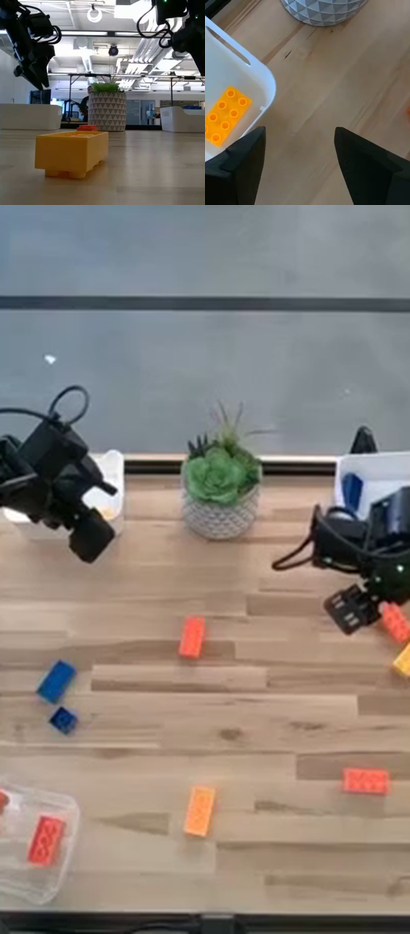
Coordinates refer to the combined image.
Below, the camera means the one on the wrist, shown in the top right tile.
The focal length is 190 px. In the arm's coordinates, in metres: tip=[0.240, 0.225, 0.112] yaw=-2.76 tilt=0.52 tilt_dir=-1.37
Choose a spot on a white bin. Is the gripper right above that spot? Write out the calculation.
White bin: pixel (240, 63)
Where the gripper would land: (285, 136)
Error right in the picture ≈ -0.052 m
Error up in the picture ≈ 0.081 m
Picture right, in the arm's axes = (cos(yaw), sin(yaw)) = (cos(-2.76), sin(-2.76)) = (-0.928, -0.372)
Picture up, in the arm's axes = (-sin(yaw), cos(yaw)) = (0.372, -0.928)
Move = error right × picture right + error up × picture up = -0.052 × (-0.928, -0.372) + 0.081 × (0.372, -0.928) = (0.078, -0.056) m
Target = tip + move = (0.240, 0.225) + (0.078, -0.056) = (0.318, 0.169) m
Distance to move = √(0.078² + (-0.056)²) = 0.096 m
Lined up (within 0.02 m)? 0.096 ≥ 0.02, so no
